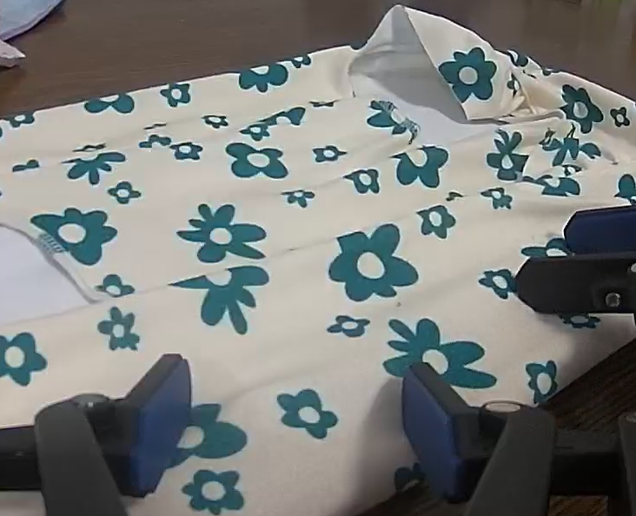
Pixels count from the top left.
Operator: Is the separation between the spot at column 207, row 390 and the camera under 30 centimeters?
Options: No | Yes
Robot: Yes
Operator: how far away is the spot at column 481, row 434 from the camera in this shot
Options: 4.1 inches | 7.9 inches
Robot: 4.1 inches
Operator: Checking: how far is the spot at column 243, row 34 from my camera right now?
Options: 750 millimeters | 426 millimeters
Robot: 426 millimeters
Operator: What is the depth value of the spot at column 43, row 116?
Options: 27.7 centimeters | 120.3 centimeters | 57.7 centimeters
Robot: 27.7 centimeters
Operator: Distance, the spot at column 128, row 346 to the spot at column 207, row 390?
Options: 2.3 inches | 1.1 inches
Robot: 1.1 inches
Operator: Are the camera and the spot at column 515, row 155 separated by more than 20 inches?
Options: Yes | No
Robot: No
